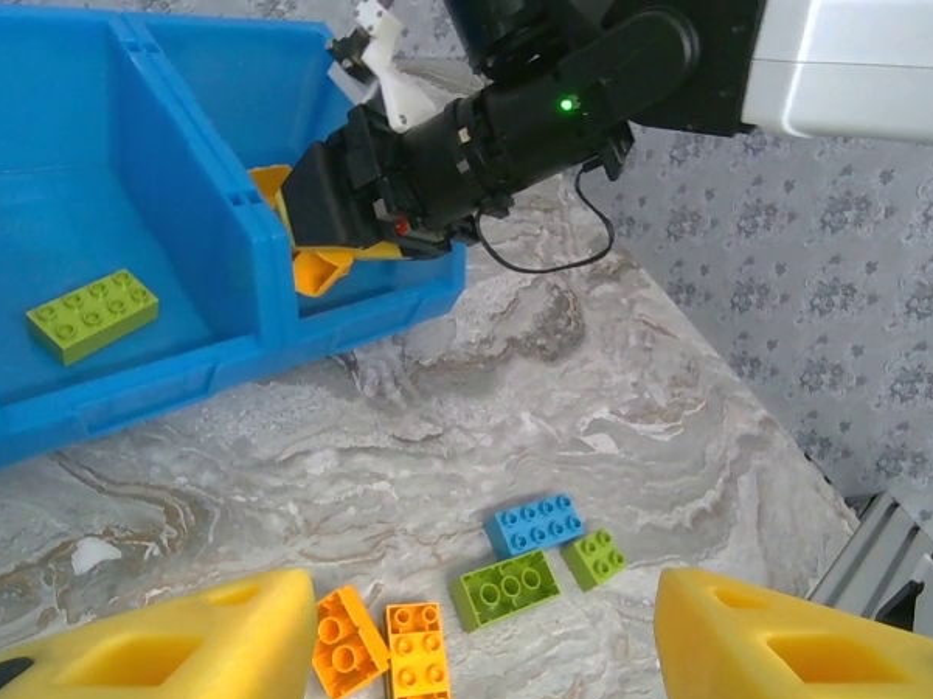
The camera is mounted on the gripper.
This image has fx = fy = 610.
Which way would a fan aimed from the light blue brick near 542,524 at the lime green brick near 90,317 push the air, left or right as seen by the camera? left
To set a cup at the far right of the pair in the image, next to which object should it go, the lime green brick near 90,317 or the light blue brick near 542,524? the light blue brick
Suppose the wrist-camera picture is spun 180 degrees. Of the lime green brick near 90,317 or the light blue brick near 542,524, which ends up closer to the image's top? the light blue brick
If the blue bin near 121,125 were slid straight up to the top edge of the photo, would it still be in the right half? no
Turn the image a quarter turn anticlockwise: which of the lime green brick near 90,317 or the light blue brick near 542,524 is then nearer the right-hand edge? the light blue brick
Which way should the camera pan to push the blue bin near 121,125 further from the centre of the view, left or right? right
